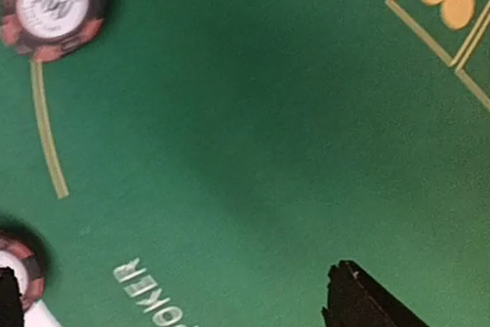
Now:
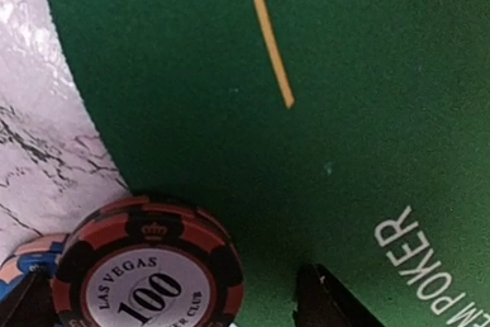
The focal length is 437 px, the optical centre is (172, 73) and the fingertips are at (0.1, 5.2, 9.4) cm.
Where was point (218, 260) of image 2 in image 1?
[29, 264]
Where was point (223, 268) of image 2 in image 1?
[31, 268]
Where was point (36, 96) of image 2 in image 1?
out of view
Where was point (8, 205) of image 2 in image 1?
out of view
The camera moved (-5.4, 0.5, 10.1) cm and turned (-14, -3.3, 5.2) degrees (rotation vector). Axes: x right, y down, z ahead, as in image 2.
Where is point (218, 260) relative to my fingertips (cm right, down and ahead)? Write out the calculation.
Same point in image 1: (29, 264)
Lens distortion: too large to triangulate
Estimated depth ~ 8.0 cm
Right of the camera ~ 0.9 cm
Down from the camera ~ 3.7 cm
Offset = (right, down, depth) - fingertips = (0.9, 3.7, 8.0) - (0.1, 5.2, 9.4) = (0.8, -1.5, -1.4) cm
If I closed now, would that point be between the fingertips? no
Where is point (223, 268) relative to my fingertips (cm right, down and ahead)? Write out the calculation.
Same point in image 1: (31, 268)
Lens distortion: too large to triangulate
Estimated depth ~ 8.1 cm
Right of the camera ~ 1.0 cm
Down from the camera ~ 3.9 cm
Offset = (right, down, depth) - fingertips = (1.0, 3.9, 8.1) - (0.1, 5.2, 9.4) = (0.9, -1.3, -1.3) cm
If I closed now, would that point be between the fingertips? maybe
